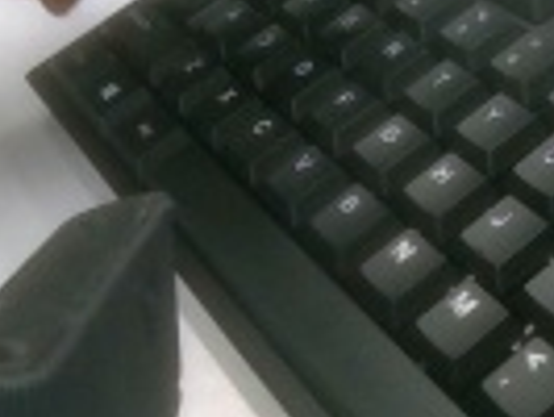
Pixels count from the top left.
depth from camera for the point at column 493, row 302
(Unit: millimetres)
167 millimetres
Would you say the point at column 539, row 72 lies more than 100 millimetres from where the camera is?
Yes
Compare the depth of the point at column 268, row 114 and the point at column 14, row 398; which is closer to the camera?
The point at column 14, row 398
Could you figure out which of the point at column 543, row 298 and the point at column 439, row 164 is farther away?
The point at column 439, row 164
the depth at the point at column 147, row 248? (Unit: millimetres)
90 millimetres
Based on this photo, what's the distance between the point at column 147, row 248 and the point at column 268, row 114? (Unit: millimetres)
139 millimetres
